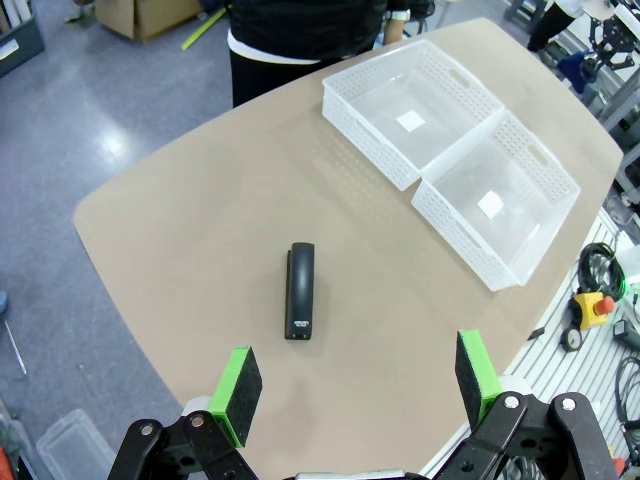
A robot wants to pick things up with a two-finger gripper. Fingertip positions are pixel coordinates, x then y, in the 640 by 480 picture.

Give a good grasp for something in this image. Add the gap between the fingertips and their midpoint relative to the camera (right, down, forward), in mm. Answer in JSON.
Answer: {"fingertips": [[280, 292], [319, 295]], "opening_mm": 49, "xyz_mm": [-26, 60, 444]}

